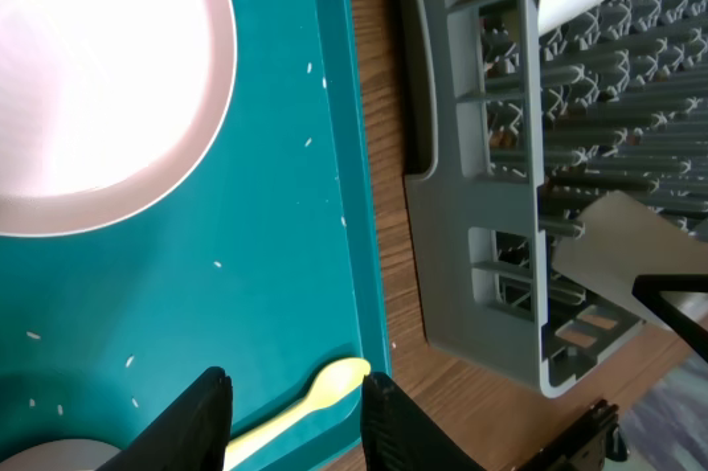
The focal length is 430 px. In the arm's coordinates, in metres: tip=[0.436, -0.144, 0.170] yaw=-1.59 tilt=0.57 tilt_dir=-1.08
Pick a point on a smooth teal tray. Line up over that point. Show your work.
Smooth teal tray: at (121, 290)
Going straight down, the gripper lands at: (147, 244)
Offset right in the picture ≈ -0.016 m
Offset up in the picture ≈ -0.025 m
Picture right, in the arm's axes = (cos(yaw), sin(yaw)) = (cos(-1.59), sin(-1.59)) = (-0.019, -1.000)
Picture up, in the arm's axes = (-sin(yaw), cos(yaw)) = (1.000, -0.019)
Move = offset right * picture right + offset up * picture up = -0.016 * (-0.019, -1.000) + (-0.025) * (1.000, -0.019) = (-0.025, 0.016) m
Target = tip + move = (0.436, -0.144) + (-0.025, 0.016) = (0.411, -0.128) m
Length of the move = sqrt((-0.025)^2 + 0.016^2) = 0.030 m
Lined up to begin with (within 0.02 m)? 0.030 >= 0.02, so no
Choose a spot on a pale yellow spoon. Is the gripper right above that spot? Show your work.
Pale yellow spoon: at (342, 375)
Going straight down, the gripper lands at: (147, 244)
Offset right in the picture ≈ 0.132 m
Offset up in the picture ≈ -0.110 m
Picture right, in the arm's axes = (cos(yaw), sin(yaw)) = (cos(-1.59), sin(-1.59)) = (-0.019, -1.000)
Picture up, in the arm's axes = (-sin(yaw), cos(yaw)) = (1.000, -0.019)
Move = offset right * picture right + offset up * picture up = 0.132 * (-0.019, -1.000) + (-0.110) * (1.000, -0.019) = (-0.113, -0.130) m
Target = tip + move = (0.436, -0.144) + (-0.113, -0.130) = (0.323, -0.274) m
Length of the move = sqrt((-0.113)^2 + (-0.130)^2) = 0.172 m
Lined up (within 0.02 m)? 0.172 >= 0.02, so no
